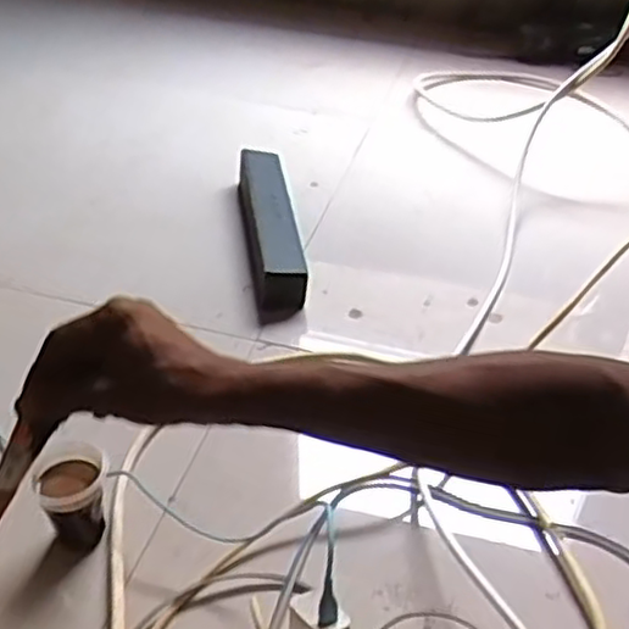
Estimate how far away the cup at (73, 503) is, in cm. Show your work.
Edges: (74, 442), (75, 549)
Physical span ~ 9.7 cm
Span in the image = sqrt((75 - 74)**2 + (549 - 442)**2) = 107 px
Focal length ~ 810 px
Distance from the camera = focal length * physical span / span in the image = 810 * 9.7 / 107 = 73.4 cm
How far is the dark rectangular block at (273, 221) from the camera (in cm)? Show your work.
Edges: (259, 150), (287, 314)
Physical span ~ 22.9 cm
Span in the image = sqrt((287 - 259)**2 + (314 - 150)**2) = 166 px
Distance from the camera = focal length * physical span / span in the image = 810 * 22.9 / 166 = 111.7 cm
